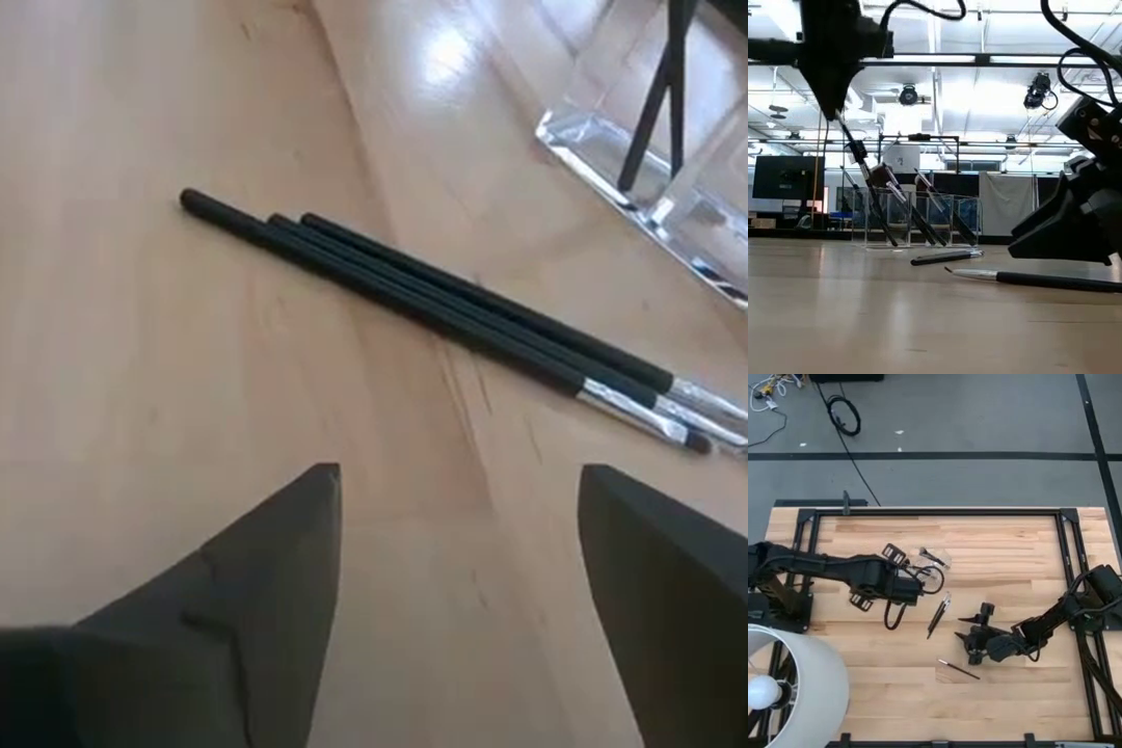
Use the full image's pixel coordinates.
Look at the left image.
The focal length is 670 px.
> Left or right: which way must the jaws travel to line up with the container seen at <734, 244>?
right
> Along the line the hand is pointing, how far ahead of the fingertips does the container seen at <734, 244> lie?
roughly 6.6 in
